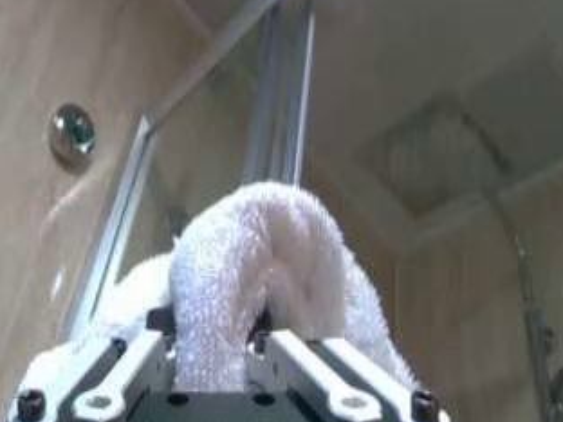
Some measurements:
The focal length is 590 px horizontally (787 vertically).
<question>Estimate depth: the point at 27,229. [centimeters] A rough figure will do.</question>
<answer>94</answer>
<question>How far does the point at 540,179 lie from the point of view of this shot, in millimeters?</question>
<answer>1539</answer>
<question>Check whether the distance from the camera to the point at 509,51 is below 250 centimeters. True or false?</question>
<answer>true</answer>
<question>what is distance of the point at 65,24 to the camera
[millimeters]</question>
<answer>1129</answer>
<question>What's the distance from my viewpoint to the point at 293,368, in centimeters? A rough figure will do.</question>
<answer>17</answer>
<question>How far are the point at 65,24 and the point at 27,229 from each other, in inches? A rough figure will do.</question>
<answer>14</answer>
